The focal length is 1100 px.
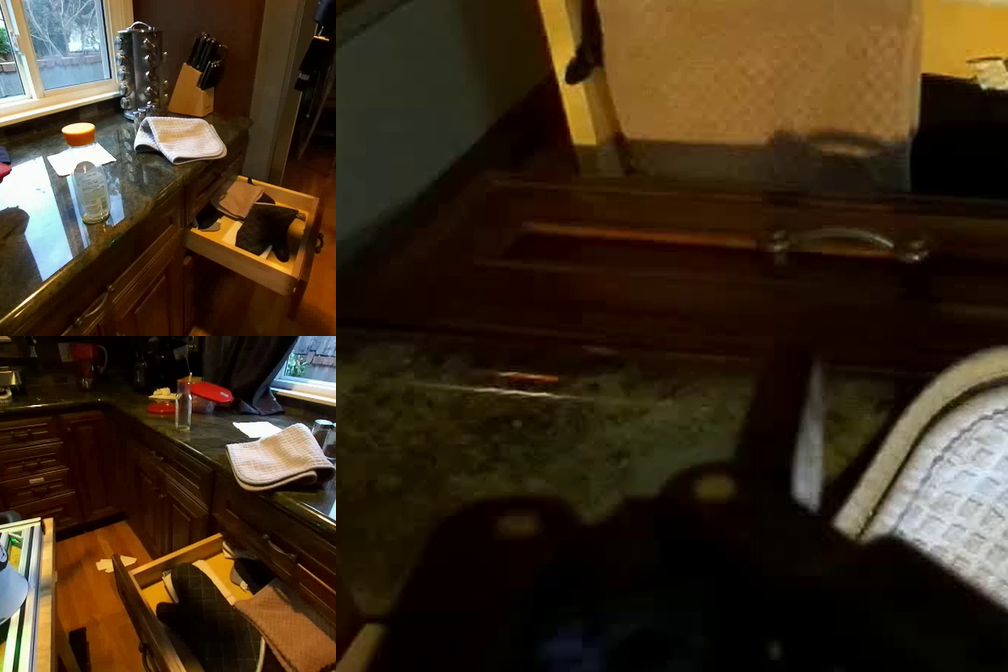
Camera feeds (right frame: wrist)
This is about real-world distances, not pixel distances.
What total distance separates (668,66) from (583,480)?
0.922ft

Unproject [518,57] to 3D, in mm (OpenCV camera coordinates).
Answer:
(-112, -210, 856)

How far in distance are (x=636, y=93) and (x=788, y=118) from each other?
101 mm

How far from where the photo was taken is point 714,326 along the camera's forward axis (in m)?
0.556

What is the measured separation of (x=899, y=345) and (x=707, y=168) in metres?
0.259

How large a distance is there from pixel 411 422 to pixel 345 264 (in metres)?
0.157

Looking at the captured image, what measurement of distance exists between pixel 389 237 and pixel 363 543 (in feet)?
0.574

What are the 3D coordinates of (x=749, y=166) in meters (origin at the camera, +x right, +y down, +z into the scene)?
(0.051, -0.112, 0.722)

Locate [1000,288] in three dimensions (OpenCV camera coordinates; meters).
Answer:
(0.167, -0.024, 0.544)

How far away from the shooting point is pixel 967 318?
0.529m

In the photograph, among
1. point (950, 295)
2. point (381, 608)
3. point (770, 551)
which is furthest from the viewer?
point (381, 608)

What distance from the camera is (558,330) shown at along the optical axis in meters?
0.572

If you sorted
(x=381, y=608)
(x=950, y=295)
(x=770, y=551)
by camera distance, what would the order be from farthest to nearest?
(x=381, y=608) > (x=950, y=295) > (x=770, y=551)

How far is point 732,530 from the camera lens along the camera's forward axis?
0.364 ft

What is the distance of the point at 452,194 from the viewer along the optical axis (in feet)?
2.417

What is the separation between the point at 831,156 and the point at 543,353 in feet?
0.798

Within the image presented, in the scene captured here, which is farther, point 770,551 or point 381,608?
point 381,608

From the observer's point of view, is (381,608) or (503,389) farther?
(381,608)

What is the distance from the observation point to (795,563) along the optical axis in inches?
3.87

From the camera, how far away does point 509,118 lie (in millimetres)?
838

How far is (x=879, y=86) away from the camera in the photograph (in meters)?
0.660

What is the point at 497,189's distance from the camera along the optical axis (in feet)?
2.336
